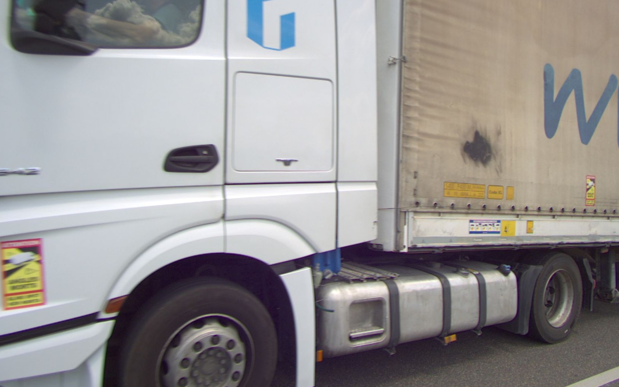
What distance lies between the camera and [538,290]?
3.89 m

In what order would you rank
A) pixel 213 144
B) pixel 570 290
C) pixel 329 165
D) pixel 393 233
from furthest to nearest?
pixel 570 290 > pixel 393 233 > pixel 329 165 > pixel 213 144

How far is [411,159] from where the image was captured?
3.07 meters

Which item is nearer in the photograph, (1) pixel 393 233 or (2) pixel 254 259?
(2) pixel 254 259

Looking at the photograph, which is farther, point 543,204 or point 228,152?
point 543,204

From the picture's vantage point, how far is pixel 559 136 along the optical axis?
161 inches

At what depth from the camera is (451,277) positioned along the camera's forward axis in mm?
3671

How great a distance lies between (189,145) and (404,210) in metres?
1.66

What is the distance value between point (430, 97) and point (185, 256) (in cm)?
220

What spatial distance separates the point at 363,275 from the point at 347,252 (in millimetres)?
496

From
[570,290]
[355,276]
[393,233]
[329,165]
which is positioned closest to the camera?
[329,165]

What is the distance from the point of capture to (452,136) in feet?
11.5

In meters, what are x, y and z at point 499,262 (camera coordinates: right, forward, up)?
(1.95, 4.05, -0.68)

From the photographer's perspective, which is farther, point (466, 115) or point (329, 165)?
point (466, 115)

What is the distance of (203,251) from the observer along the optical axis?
2297 mm

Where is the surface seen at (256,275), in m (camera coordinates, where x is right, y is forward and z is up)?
(-0.33, 2.45, -0.48)

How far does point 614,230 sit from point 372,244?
3.38 m

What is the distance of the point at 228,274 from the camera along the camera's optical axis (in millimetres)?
2366

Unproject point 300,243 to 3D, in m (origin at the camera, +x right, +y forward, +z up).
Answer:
(-0.06, 2.59, -0.31)

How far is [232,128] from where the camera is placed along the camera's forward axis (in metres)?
2.40

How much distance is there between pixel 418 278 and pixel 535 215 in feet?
4.51

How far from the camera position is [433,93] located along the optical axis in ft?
10.5

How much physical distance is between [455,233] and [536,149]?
130cm
